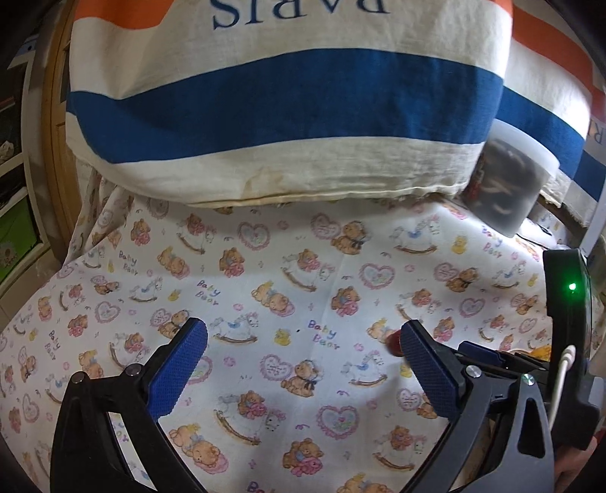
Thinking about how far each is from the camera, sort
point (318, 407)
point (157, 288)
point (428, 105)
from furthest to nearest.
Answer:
point (157, 288) > point (318, 407) > point (428, 105)

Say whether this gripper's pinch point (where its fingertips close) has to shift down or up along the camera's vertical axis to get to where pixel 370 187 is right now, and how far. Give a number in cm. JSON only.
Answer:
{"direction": "up", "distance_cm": 8.0}

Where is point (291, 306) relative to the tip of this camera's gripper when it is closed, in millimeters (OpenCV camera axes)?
(-11, 22, 115)

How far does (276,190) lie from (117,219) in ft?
0.841

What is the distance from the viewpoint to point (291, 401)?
0.164 metres

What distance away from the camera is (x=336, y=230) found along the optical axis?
0.698 feet

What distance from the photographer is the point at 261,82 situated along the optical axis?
12.1cm

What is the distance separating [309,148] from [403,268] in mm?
147

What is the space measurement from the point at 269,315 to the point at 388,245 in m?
0.138

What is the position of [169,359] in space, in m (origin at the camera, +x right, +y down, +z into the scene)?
(-0.052, 0.041, 0.073)

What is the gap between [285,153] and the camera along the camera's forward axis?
0.476 ft

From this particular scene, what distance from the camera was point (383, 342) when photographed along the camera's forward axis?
228 mm

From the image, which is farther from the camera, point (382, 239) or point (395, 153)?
point (382, 239)

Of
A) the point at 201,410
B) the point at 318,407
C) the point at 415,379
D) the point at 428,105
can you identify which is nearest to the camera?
the point at 428,105

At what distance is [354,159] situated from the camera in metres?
0.143

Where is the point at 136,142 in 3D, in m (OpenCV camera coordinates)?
(-0.127, -0.085, 0.130)

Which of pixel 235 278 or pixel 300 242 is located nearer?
pixel 300 242

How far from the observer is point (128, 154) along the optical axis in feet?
0.427

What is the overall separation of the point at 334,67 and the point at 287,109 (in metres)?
0.043

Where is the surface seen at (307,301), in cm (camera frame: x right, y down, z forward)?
(0.6, 5.2, 24.8)

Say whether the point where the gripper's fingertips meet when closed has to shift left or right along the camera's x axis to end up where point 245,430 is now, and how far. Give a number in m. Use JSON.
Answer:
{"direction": "left", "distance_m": 0.043}

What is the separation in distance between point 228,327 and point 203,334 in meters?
0.111

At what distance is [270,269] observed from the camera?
249mm

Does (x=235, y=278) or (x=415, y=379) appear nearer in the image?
(x=415, y=379)

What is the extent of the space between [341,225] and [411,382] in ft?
0.569

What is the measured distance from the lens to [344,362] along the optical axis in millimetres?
202

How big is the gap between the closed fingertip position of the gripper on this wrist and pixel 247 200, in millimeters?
87
